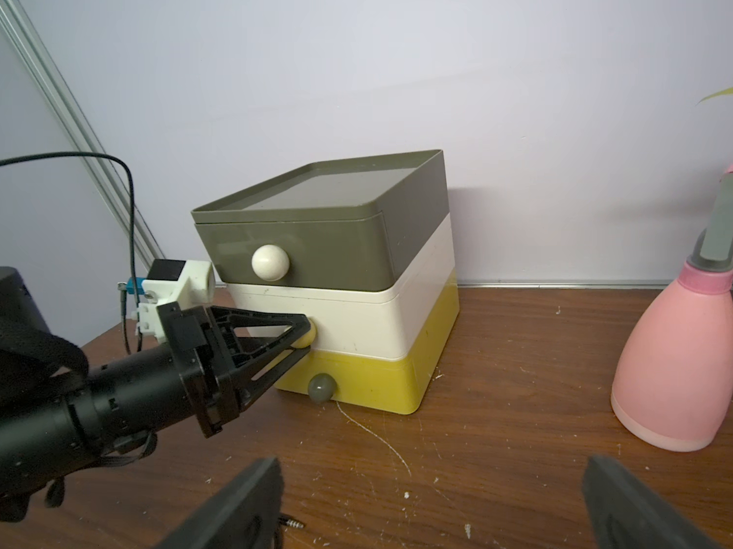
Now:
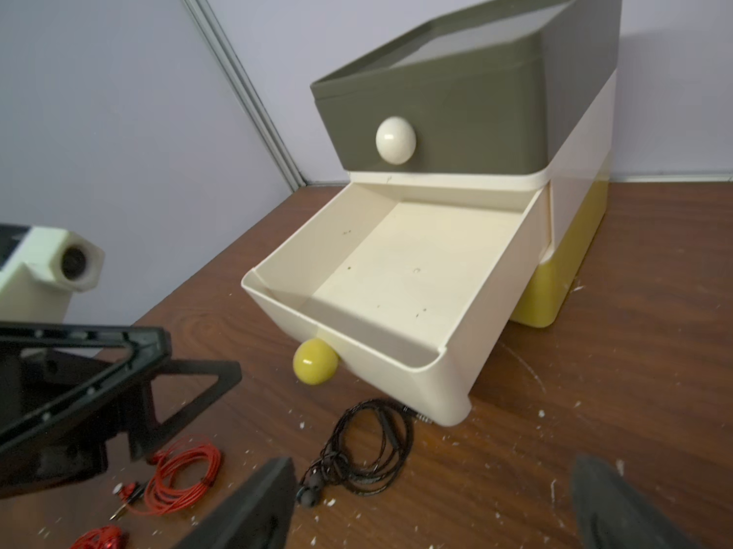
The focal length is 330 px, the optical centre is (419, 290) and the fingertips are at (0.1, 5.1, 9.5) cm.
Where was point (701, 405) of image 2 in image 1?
[523, 463]
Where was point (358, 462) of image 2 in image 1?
out of view
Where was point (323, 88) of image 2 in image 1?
[203, 216]
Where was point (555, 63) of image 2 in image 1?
[391, 218]
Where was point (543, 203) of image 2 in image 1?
[392, 313]
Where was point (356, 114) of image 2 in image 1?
[234, 239]
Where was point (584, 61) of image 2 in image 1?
[418, 212]
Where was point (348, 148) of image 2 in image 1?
[226, 265]
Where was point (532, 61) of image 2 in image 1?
[373, 217]
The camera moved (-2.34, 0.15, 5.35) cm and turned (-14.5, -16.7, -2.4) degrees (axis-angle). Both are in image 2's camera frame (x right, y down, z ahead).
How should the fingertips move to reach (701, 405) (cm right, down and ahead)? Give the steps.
Same point in image 1: (523, 463)
Lens distortion: small
With the camera's turn undone = (523, 463) rotated by (14.5, 16.7, 2.4) degrees = (619, 389)
Parallax in x = 619 − 701 = -82 px
Pixels from centre = 619 − 419 = 200 px
Depth = (focal length × move right − pixels from centre × move ahead) / parallax = (330 × (-2.34) − 200 × 5.35) / (-82) = (-772.2 − 1070) / (-82) = -1842.2 / (-82) = 22.5 cm
Right of the camera ≈ 19.2 cm
Down from the camera ≈ 7.3 cm
From the fingertips = (right, down, depth) − fingertips = (19.2, 7.3, 22.5) − (0.1, 5.1, 9.5) = (19.1, 2.2, 13.0) cm
Between the fingers? no
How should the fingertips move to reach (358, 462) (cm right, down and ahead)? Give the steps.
Same point in image 1: out of view, so can't triangulate
Depth by eye ≈ 27.7 cm
Right of the camera ≈ -5.2 cm
Down from the camera ≈ 13.5 cm
From the fingertips = (right, down, depth) − fingertips = (-5.2, 13.5, 27.7) − (0.1, 5.1, 9.5) = (-5.3, 8.4, 18.2) cm
Between the fingers? no
